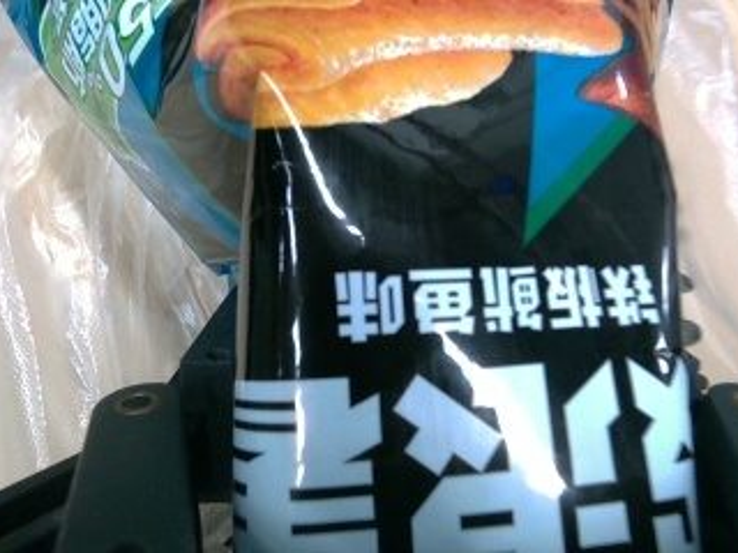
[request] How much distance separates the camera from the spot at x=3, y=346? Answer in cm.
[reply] Roughly 17.4 cm.
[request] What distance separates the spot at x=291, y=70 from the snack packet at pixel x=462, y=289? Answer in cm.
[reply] Roughly 3.5 cm.
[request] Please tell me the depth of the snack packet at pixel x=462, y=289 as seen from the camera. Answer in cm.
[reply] Roughly 6.2 cm.
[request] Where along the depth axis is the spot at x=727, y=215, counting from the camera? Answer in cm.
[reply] Roughly 16.0 cm.
